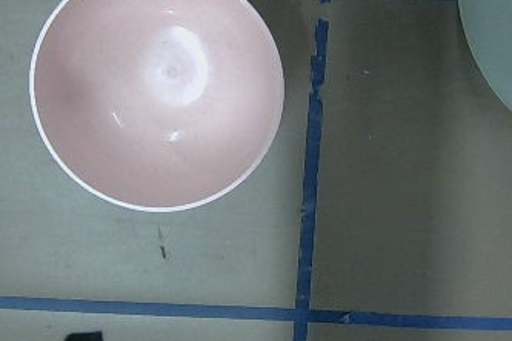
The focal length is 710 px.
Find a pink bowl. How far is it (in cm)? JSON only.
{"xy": [157, 83], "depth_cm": 47.7}
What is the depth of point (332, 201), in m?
0.50
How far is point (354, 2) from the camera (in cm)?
47.6
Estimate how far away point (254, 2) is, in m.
0.48
